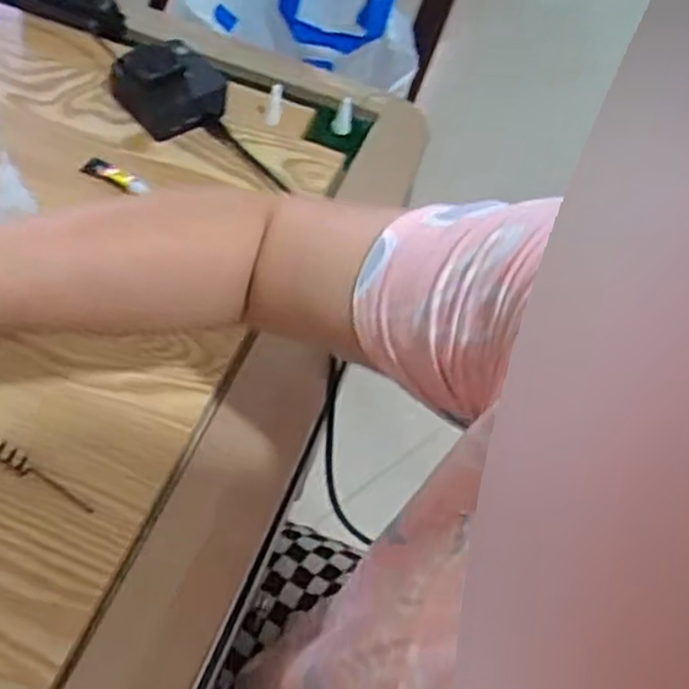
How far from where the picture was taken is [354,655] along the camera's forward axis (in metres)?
0.365

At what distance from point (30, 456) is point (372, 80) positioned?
2.261 ft

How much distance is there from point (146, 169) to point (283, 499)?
0.292m

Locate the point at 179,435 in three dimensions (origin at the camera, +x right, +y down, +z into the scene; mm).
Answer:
(-105, 57, 483)

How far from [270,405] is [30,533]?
1.723 feet

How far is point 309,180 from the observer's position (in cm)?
64.5

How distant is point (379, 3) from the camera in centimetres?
94.4

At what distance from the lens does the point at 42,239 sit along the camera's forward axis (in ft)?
1.103

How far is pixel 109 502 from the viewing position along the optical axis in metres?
0.444

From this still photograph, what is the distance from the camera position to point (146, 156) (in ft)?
2.040

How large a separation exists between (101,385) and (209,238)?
0.154m

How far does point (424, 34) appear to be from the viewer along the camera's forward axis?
1173 mm

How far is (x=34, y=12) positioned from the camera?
688mm

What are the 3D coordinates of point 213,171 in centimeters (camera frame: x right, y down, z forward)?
(-10.8, -14.0, 62.7)

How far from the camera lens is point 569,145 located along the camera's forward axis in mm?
1250

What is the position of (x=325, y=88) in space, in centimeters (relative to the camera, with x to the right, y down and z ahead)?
(-2.2, -23.7, 74.0)
